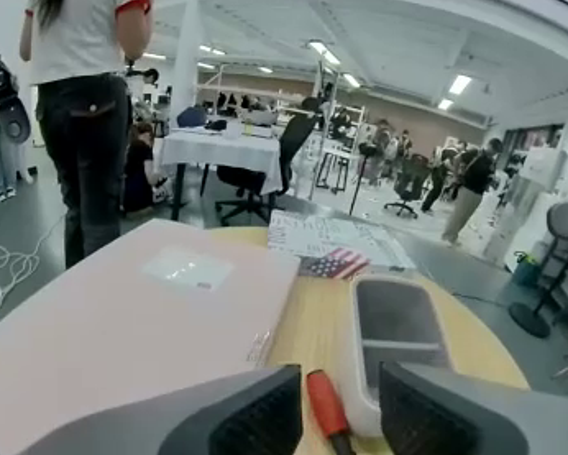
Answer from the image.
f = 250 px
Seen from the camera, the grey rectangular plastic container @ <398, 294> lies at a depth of 23.8 cm.
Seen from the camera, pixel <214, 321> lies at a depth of 21.9 cm.
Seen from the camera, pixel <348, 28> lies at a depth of 324.0 cm.
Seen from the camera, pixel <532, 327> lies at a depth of 114.8 cm.
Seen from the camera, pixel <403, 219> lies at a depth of 368.8 cm.
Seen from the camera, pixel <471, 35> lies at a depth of 206.0 cm.
